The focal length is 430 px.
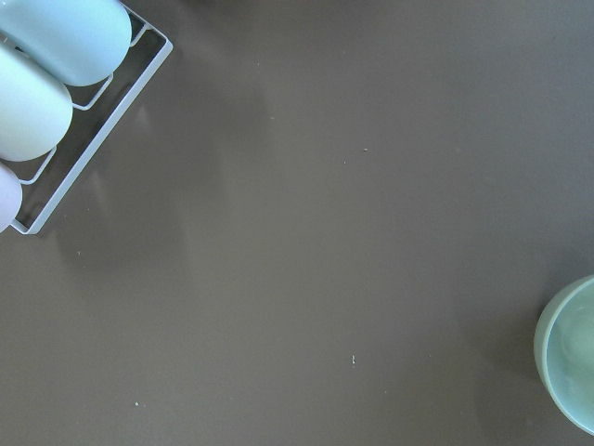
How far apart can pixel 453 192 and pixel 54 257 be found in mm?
376

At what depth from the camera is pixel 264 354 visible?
39.7 centimetres

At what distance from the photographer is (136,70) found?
0.401 meters

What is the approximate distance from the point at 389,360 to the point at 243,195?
201 mm

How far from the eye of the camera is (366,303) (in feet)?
1.287

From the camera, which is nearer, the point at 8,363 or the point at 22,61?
the point at 22,61

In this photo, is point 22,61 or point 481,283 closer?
point 22,61

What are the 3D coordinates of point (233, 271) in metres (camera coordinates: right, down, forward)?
(-0.059, 0.043, 0.399)

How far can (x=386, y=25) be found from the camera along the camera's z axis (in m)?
0.392

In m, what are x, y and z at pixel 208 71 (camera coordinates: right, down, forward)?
(-0.083, -0.143, 0.400)

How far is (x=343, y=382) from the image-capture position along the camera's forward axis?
15.49 inches

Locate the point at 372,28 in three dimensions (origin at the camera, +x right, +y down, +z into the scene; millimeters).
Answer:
(68, -179, 393)

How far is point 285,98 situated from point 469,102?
166 millimetres

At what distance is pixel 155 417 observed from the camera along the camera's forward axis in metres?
0.402

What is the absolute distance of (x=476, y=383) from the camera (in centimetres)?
38.8

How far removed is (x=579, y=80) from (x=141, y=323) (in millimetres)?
455

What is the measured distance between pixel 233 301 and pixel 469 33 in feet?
1.061

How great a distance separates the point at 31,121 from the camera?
0.311 meters

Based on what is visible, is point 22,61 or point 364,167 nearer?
point 22,61

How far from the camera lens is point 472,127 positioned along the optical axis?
1.273 feet

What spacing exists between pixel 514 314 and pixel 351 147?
0.689 feet
